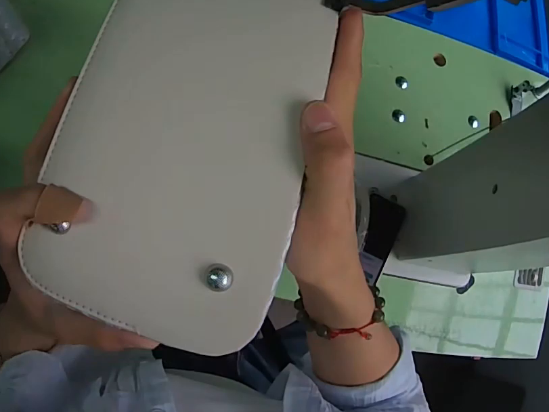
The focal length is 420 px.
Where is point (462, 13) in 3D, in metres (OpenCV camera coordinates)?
(0.426, -0.394, 0.772)

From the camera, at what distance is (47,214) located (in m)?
0.166

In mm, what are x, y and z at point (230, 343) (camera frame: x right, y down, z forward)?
(-17, 60, 175)

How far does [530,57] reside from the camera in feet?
2.577

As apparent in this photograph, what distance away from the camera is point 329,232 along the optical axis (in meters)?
0.194

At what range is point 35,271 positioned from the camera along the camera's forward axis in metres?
0.172

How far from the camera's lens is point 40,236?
174 millimetres

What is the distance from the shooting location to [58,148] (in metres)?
0.181

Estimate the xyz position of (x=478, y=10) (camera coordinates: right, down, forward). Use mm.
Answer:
(473, -407, 779)

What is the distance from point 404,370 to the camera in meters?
0.339

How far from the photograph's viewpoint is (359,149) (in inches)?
27.17

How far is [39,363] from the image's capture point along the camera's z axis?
27.0cm

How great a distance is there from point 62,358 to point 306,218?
0.246m
